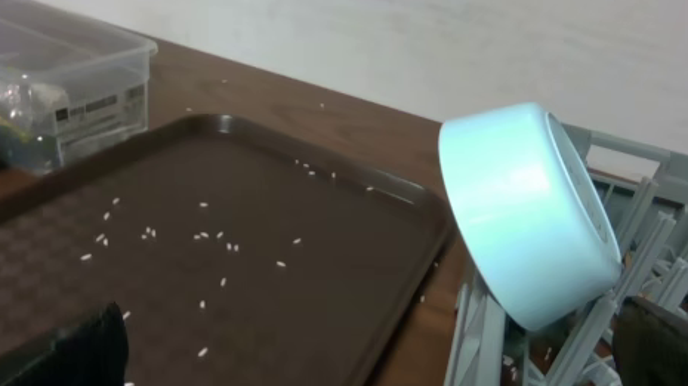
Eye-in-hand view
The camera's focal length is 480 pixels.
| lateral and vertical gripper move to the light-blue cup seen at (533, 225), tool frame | 6.7 centimetres right and 3.5 centimetres down. |
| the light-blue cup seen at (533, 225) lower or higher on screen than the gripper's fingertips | Higher. |
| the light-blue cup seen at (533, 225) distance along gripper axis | 9.9 centimetres. |
